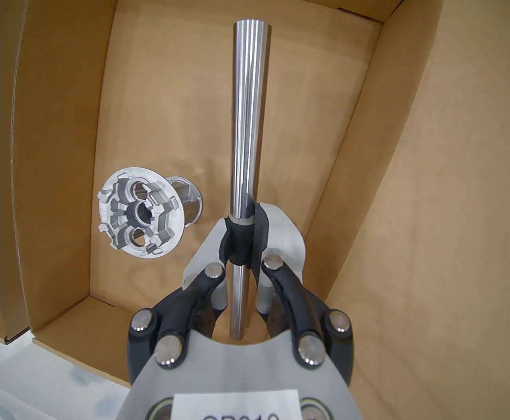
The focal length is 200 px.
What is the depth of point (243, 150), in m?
0.10
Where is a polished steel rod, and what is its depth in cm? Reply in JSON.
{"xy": [252, 34], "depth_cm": 7.8}
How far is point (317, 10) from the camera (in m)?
0.13
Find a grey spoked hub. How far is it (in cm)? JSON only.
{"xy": [146, 210], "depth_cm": 13.2}
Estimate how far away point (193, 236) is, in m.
0.17
